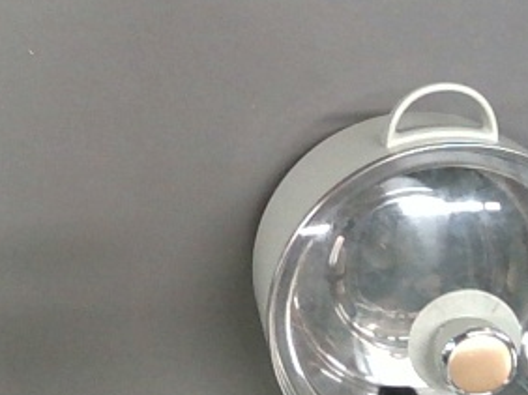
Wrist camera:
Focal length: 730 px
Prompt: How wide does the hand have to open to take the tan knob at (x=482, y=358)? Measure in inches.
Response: Approximately 1.6 in

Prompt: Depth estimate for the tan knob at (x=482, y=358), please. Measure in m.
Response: Approximately 0.419 m

